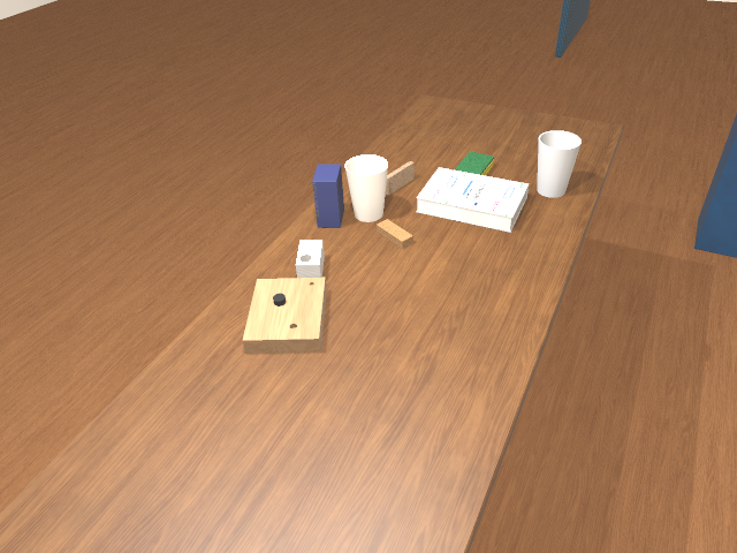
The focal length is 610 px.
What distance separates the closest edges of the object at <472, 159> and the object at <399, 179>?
about 8.5 cm

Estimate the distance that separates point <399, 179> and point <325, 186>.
about 20.4 cm

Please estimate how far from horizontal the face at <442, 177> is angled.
about 0 degrees

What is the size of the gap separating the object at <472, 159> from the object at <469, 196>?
about 1.4 cm

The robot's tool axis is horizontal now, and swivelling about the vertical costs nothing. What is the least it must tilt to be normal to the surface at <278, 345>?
about 2 degrees

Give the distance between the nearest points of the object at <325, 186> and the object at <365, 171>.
about 1.0 cm

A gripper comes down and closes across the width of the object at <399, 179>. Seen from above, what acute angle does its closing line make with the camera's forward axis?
about 49 degrees

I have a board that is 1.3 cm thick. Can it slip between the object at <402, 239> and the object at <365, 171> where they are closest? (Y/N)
Y

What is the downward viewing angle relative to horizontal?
about 39 degrees

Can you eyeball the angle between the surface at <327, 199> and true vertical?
about 0 degrees

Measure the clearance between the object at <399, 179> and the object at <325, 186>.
about 9.7 cm

